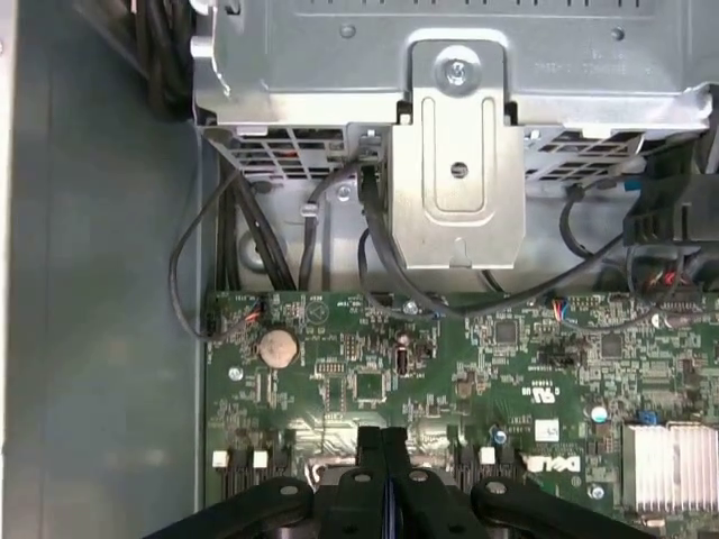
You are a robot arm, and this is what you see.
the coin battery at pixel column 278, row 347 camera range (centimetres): 23.5
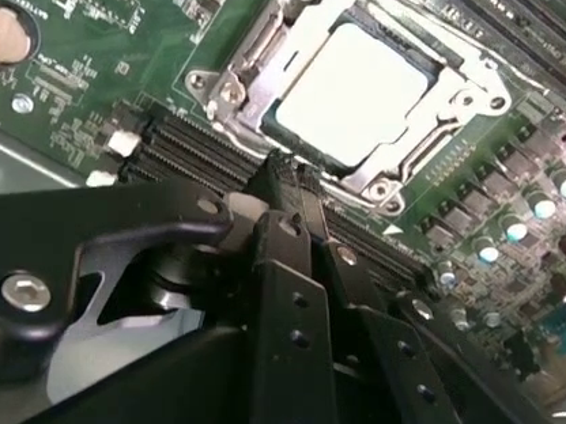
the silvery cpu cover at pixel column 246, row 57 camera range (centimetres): 18.5
